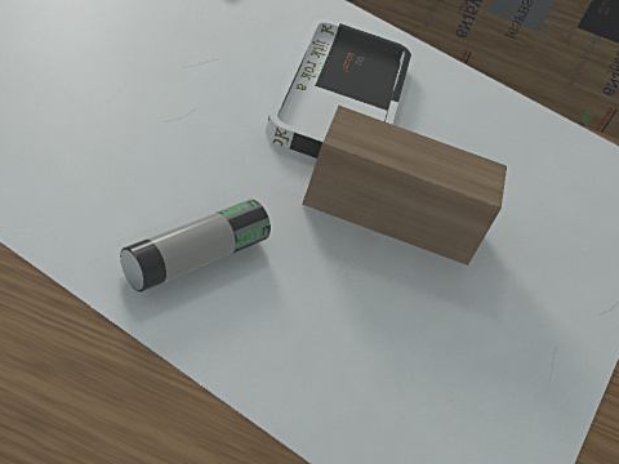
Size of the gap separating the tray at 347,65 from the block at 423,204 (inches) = 0.2
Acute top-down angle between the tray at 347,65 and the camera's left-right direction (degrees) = 76
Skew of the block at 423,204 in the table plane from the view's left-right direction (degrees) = 15
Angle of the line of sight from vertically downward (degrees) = 46
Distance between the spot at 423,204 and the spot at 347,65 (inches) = 5.8
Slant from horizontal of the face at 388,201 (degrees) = 90
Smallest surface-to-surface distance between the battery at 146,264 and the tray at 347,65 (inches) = 2.6
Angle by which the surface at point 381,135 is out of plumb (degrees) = 90
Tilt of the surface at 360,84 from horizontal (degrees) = 0
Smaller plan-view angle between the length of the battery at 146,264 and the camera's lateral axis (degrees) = 39
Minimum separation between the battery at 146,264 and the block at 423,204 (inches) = 1.4
